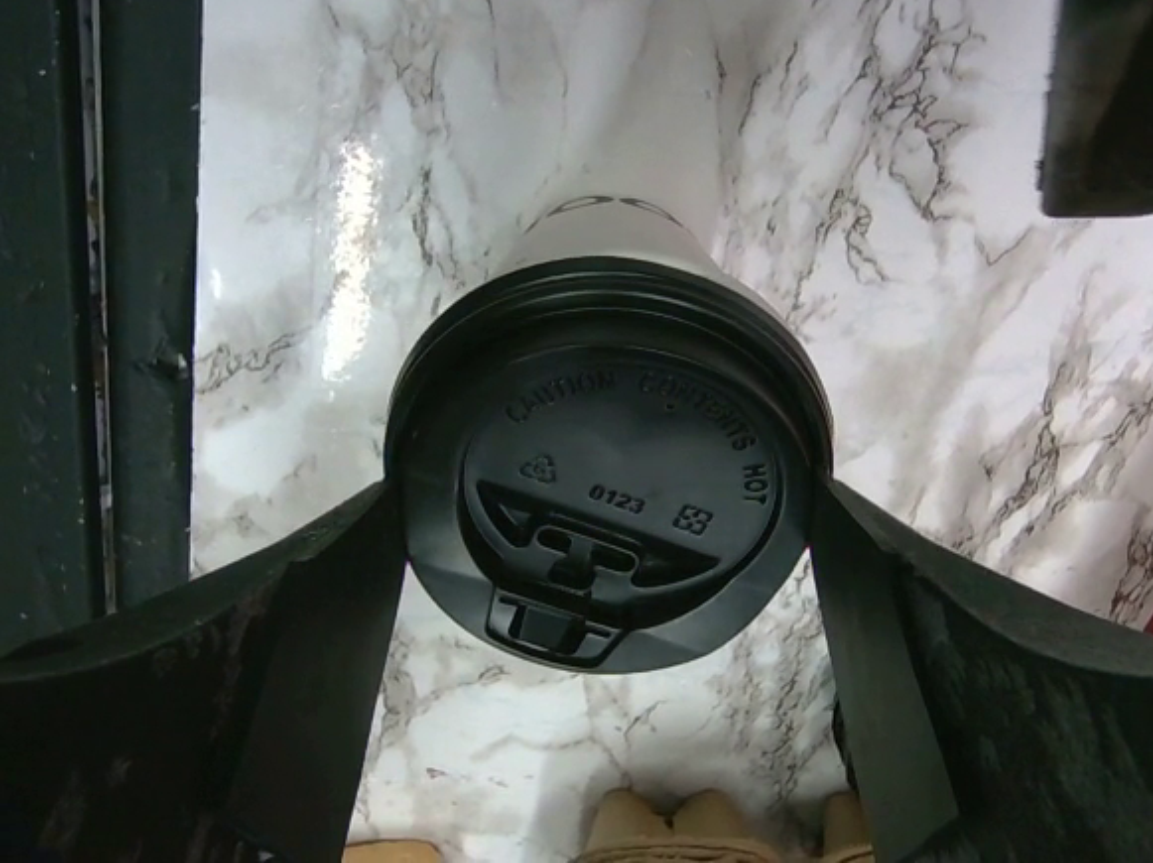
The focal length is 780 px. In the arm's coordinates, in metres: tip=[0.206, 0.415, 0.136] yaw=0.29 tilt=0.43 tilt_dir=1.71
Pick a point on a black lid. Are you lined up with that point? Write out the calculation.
Black lid: pixel (610, 425)
Where the gripper would land: (608, 493)
Offset right in the image ≈ 0.001 m
Offset up in the image ≈ 0.018 m
Image right, in the arm's axes = (cos(yaw), sin(yaw)) = (cos(0.29), sin(0.29)) = (0.958, 0.286)
Image up, in the arm's axes = (-sin(yaw), cos(yaw)) = (-0.286, 0.958)
Move = offset right × image right + offset up × image up = 0.001 × (0.958, 0.286) + 0.018 × (-0.286, 0.958) = (-0.004, 0.018) m
Target = tip + move = (0.206, 0.415) + (-0.004, 0.018) = (0.202, 0.433) m
Distance to move = √((-0.004)² + 0.018²) = 0.018 m
Lined up (within 0.02 m)? 0.018 < 0.02, so yes
